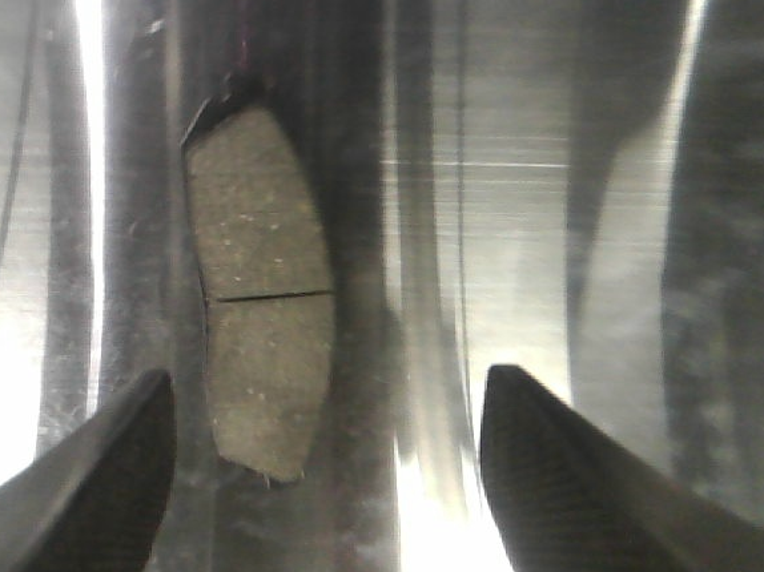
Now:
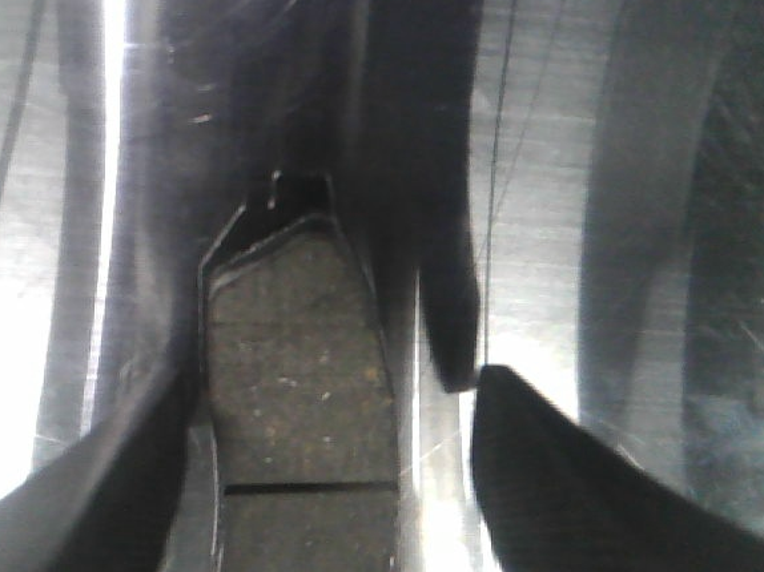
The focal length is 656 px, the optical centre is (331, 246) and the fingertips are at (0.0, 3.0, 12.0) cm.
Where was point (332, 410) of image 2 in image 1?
[279, 238]
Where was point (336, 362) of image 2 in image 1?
[279, 200]
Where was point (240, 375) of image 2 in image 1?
[212, 214]
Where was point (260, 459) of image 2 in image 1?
[232, 279]
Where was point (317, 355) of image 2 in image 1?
[265, 196]
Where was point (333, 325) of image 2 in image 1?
[275, 172]
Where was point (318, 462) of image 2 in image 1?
[273, 278]
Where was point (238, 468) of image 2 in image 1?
[217, 287]
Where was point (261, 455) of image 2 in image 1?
[232, 276]
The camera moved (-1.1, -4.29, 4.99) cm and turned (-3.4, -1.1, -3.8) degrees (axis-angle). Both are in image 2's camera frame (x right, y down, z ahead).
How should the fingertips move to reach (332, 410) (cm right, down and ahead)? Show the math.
In image 1: (279, 238)
Lens distortion: small
Without the rotation = (279, 238) rotated by (3.4, 1.1, 3.8) degrees = (293, 196)
Shift in y = 196 - 410 = -214 px
Pixels from centre = 196 - 246 = -50 px
Depth = (focal length * move down - pixels from centre * move ahead) / shift = (656 * (-4.29) - (-50) * 4.99) / (-214) = (-2814.24 - (-249.5)) / (-214) = -2564.74 / (-214) = 12.0 cm
Right of the camera = (x - centre x) * depth / focal length = (332 - 331) * 12.0 / 656 = 0.0 cm
Down from the camera = (y - centre y) * depth / focal length = (410 - 246) * 12.0 / 656 = 3.0 cm
From the fingertips = (right, down, depth) - fingertips = (0.0, 3.0, 12.0) - (0.0, 3.0, 12.0) = (0.0, 0.0, 0.0) cm
If I closed now, would that point be between the fingertips? yes
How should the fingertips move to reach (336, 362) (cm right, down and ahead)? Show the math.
In image 1: (279, 200)
Lens distortion: small
Without the rotation = (279, 200) rotated by (3.4, 1.1, 3.8) degrees = (296, 158)
Shift in y = 158 - 362 = -204 px
Pixels from centre = 158 - 246 = -88 px
Depth = (focal length * move down - pixels from centre * move ahead) / shift = (656 * (-4.29) - (-88) * 4.99) / (-204) = (-2814.24 - (-439.12)) / (-204) = -2375.12 / (-204) = 11.6 cm
Right of the camera = (x - centre x) * depth / focal length = (336 - 331) * 11.6 / 656 = 0.1 cm
Down from the camera = (y - centre y) * depth / focal length = (362 - 246) * 11.6 / 656 = 2.1 cm
From the fingertips = (right, down, depth) - fingertips = (0.1, 2.1, 11.6) - (0.0, 3.0, 12.0) = (0.1, -0.9, -0.4) cm
If I closed now, would that point be between the fingertips? maybe
